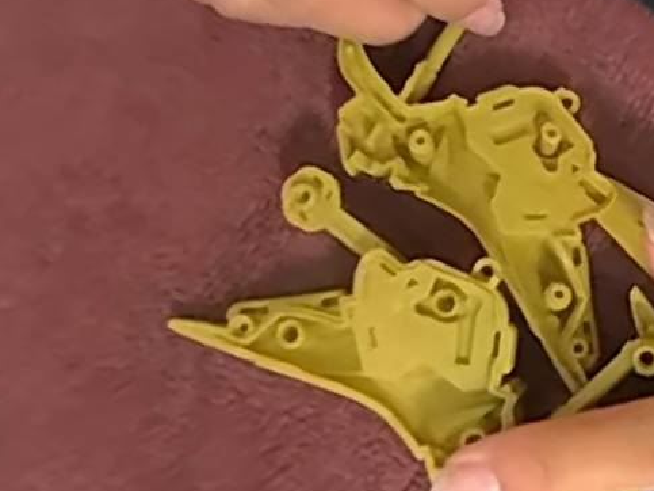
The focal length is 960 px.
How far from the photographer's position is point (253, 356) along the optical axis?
0.742ft

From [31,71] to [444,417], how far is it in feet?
0.450

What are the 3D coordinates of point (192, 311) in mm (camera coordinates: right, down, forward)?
(-30, 15, 236)

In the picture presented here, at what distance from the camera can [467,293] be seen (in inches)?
8.16

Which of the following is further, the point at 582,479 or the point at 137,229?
the point at 137,229

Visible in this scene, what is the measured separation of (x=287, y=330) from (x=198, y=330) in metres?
0.022

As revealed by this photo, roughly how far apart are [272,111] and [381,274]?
0.186 ft

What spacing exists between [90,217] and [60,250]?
0.033ft

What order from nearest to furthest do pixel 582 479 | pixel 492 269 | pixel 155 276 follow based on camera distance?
pixel 582 479
pixel 492 269
pixel 155 276

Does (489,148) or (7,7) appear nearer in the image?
(489,148)

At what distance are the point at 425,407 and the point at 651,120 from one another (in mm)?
88

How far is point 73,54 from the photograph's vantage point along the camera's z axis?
0.258m

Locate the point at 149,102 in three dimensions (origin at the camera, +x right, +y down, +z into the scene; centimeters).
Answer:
(-4.3, -3.6, 25.1)

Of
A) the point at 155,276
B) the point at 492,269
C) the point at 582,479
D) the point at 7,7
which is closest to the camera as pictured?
the point at 582,479

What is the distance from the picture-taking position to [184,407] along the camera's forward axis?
0.231 meters

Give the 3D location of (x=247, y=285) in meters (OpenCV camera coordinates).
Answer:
(-0.018, 0.009, 0.235)

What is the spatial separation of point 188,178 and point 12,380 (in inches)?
2.38

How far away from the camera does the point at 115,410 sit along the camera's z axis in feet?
0.765

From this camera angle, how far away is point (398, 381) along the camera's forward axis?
0.706ft

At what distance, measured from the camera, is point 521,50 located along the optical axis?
23.5cm

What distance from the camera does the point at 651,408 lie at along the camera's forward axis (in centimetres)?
18.6

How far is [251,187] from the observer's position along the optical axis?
0.241 metres
